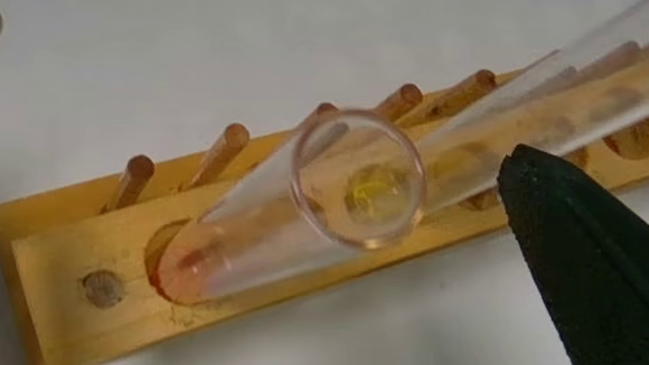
In this image, the depth of the spot at pixel (x=2, y=306) is roughly 240 millimetres.
In this image, the depth of the spot at pixel (x=154, y=247) is roughly 181 millimetres.
In this image, the depth of the spot at pixel (x=564, y=41) is roughly 372 millimetres.
In this image, the depth of the spot at pixel (x=372, y=76) is roughly 327 millimetres.
In this image, the depth of the spot at pixel (x=541, y=234) is roughly 121 millimetres.
In this image, the depth of the spot at pixel (x=638, y=180) is roughly 249 millimetres.
